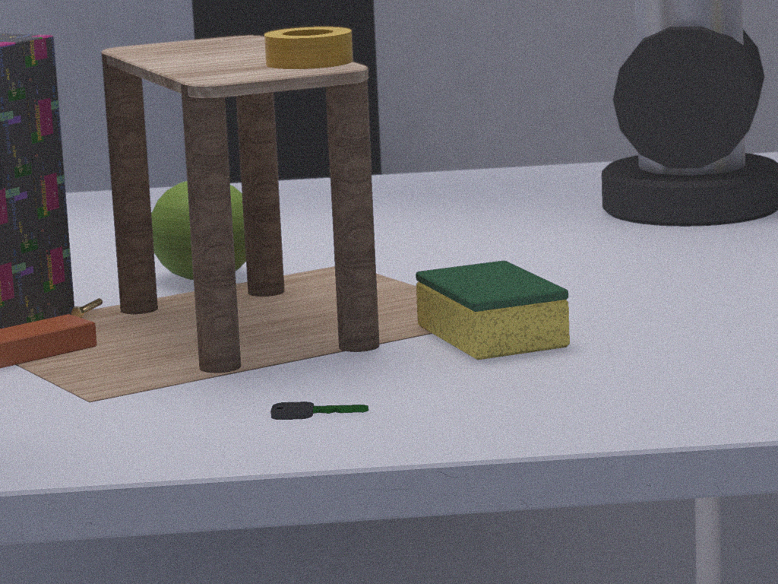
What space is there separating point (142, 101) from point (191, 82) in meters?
0.174

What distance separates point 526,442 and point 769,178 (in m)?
0.601

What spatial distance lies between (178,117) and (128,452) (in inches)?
153.29

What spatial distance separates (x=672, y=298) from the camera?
5.057 feet

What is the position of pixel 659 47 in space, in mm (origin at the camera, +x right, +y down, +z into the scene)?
(205, -185, 1744)

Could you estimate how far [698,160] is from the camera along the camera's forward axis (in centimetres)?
175.8

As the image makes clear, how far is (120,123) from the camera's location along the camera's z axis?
5.024ft

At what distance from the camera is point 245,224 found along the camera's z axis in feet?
5.216

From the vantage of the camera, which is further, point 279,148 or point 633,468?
point 279,148

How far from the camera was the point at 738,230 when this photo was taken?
174.0 centimetres

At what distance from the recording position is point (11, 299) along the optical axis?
1.511 meters

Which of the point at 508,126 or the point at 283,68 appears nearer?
the point at 283,68

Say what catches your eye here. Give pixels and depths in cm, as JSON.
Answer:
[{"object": "key", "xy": [309, 409], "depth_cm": 130.8}]

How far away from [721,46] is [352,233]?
1.450 ft

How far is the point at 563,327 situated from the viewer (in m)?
1.421

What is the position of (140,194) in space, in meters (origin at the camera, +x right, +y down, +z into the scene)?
(-0.167, -0.066, 1.545)

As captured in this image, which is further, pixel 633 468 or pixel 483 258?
pixel 483 258

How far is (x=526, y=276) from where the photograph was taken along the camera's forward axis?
1458mm
